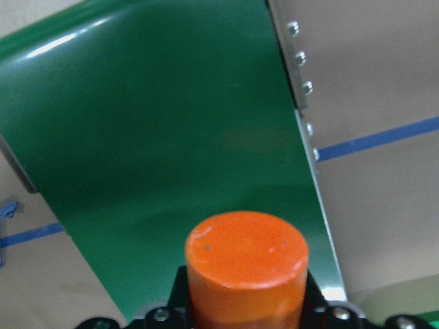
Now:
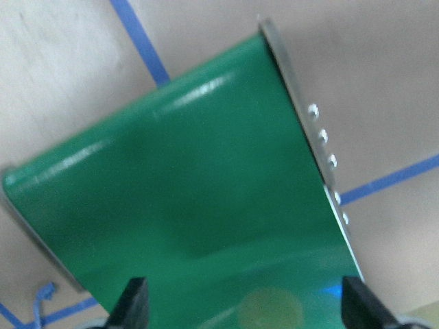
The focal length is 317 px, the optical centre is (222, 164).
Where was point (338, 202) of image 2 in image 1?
[317, 156]
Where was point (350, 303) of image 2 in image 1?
on the gripper
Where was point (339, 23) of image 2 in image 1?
out of view
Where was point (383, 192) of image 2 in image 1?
[364, 152]
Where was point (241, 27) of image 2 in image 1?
out of view
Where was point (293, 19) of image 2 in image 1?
out of view
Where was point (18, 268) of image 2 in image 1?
out of view
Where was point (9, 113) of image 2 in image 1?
out of view
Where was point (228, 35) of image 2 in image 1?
out of view
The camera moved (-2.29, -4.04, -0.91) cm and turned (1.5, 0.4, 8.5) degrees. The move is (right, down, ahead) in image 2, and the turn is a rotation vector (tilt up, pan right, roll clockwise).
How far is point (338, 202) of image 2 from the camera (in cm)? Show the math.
Same point in image 1: (317, 156)
Lens distortion: small
Without the rotation = (317, 156) rotated by (-1.5, -0.4, -8.5) degrees = (313, 151)
Disparity in y = 151 - 202 = -51 px
Pixels from centre = 151 - 164 = -13 px
Depth = (focal length × move down - pixels from centre × move ahead) / disparity = (317 × (-4.04) - (-13) × (-0.91)) / (-51) = (-1280.68 - 11.83) / (-51) = -1292.51 / (-51) = 25.3 cm
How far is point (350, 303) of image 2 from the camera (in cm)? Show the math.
Same point in image 1: it moves with the camera, so can't triangulate
Depth by eye ≈ 13.4 cm
